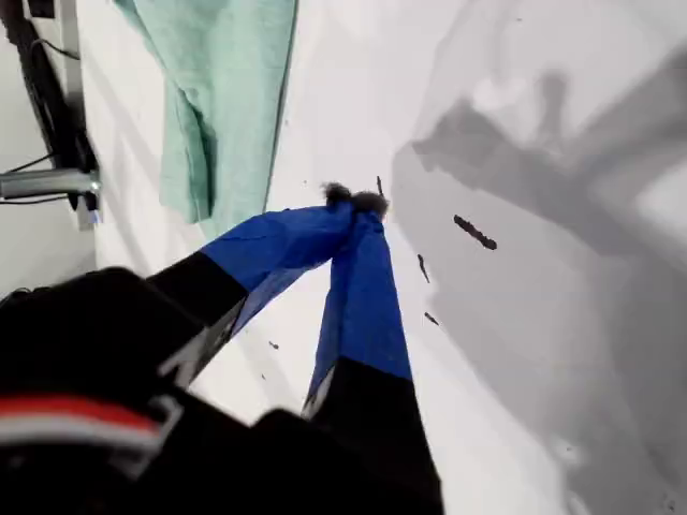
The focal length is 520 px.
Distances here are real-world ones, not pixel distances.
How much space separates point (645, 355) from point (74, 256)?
73.1cm

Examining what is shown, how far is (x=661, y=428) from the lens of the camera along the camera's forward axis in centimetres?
12.7

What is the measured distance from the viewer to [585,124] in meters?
0.13

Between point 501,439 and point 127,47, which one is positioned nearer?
point 501,439

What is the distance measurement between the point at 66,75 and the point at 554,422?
1.900 ft

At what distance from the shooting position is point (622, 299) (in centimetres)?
12.9

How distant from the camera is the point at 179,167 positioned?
1.021 ft

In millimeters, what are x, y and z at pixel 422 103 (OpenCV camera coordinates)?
(26, -50, 170)

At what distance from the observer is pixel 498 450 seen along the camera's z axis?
171mm

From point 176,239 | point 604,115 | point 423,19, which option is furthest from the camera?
point 176,239

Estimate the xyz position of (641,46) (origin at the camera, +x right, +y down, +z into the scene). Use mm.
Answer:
(66, -46, 116)

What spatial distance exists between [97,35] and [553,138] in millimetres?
450

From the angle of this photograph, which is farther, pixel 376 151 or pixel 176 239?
pixel 176 239

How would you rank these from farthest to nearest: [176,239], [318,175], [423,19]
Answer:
[176,239], [318,175], [423,19]

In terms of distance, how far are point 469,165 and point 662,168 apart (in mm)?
53

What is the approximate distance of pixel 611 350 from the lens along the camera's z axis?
13.4 cm

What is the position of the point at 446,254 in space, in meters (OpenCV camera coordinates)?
(0.035, -0.001, 0.173)

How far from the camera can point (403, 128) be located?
7.02 inches

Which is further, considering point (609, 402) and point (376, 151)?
point (376, 151)

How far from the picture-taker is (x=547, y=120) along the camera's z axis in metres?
0.14

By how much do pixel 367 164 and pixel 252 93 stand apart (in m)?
0.07

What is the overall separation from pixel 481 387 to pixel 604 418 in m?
0.04

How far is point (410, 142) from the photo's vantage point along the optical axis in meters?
0.18
